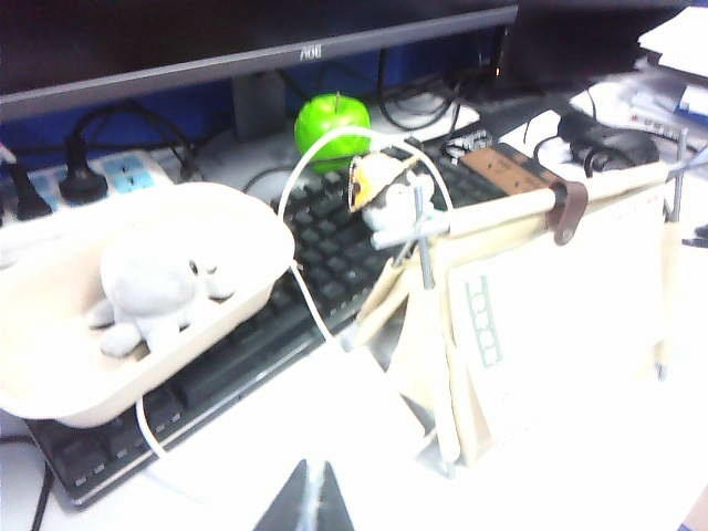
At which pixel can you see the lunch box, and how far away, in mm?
[66, 383], 295 mm

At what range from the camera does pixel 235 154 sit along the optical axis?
1.883 feet

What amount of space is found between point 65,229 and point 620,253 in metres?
0.44

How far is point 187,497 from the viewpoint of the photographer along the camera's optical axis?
0.29 m

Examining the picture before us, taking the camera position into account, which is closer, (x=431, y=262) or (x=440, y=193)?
(x=431, y=262)

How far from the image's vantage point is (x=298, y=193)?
0.46 m

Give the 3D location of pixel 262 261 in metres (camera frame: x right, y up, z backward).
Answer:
(-0.069, 0.004, -0.344)

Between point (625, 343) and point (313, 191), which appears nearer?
point (625, 343)

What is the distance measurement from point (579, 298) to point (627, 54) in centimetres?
63.1

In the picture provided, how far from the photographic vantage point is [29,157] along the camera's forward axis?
0.47 meters

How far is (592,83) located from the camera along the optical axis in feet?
2.57

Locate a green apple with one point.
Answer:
(333, 122)

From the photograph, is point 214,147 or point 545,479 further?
point 214,147

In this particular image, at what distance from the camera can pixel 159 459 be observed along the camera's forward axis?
30.8 cm

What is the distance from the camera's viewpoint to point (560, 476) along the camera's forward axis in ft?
1.04

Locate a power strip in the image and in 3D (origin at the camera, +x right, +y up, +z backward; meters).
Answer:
(133, 175), at (-0.223, 0.089, -0.489)

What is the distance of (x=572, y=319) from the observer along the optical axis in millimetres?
315

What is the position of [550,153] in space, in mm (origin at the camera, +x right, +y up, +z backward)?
(236, 144, -638)

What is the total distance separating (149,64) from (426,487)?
0.36 meters

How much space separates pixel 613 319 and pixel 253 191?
354mm

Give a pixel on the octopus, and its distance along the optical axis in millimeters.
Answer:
(149, 291), 290 millimeters
